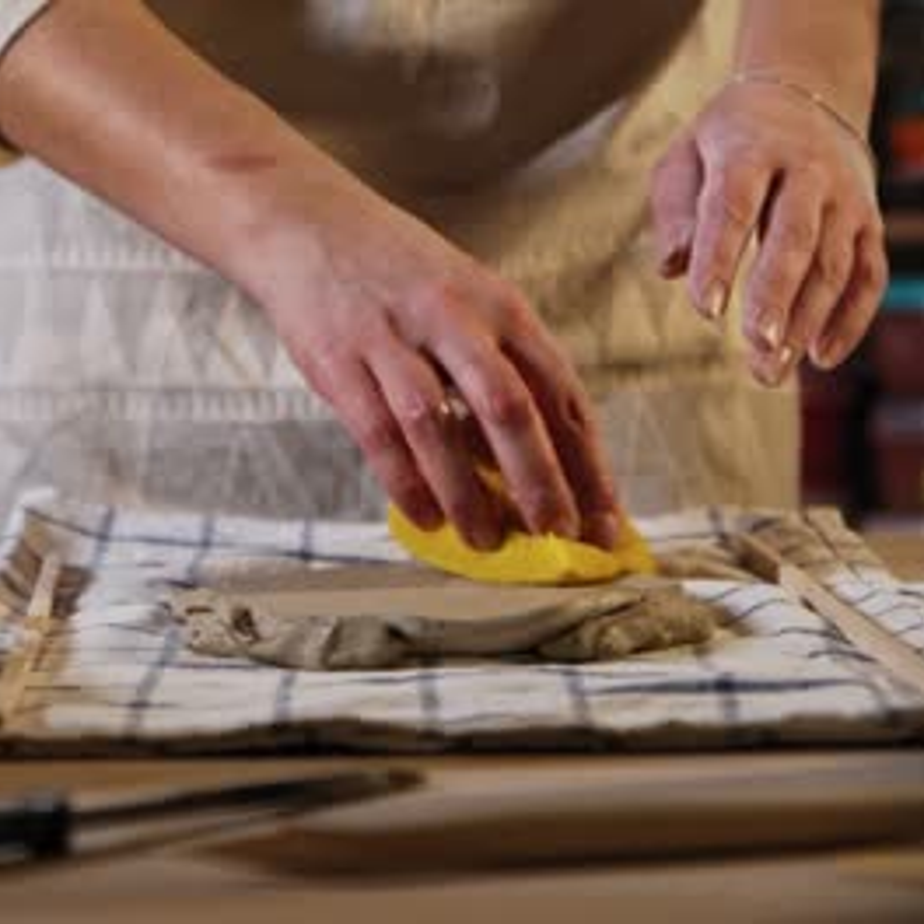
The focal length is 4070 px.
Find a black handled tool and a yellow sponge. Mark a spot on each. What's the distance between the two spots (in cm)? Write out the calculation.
Black handled tool: pixel (64, 820), depth ≈ 102.6 cm
Yellow sponge: pixel (523, 554), depth ≈ 137.2 cm
Offset across the image ≈ 15.9 cm
Depth offset = 137.2 - 102.6 = 34.6 cm
Straight-line distance = √(offset across the image² + depth offset²) = √(15.9² + 34.6²) = 38.1 cm
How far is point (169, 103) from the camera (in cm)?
137.4
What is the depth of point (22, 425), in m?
1.781
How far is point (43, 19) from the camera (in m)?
1.429
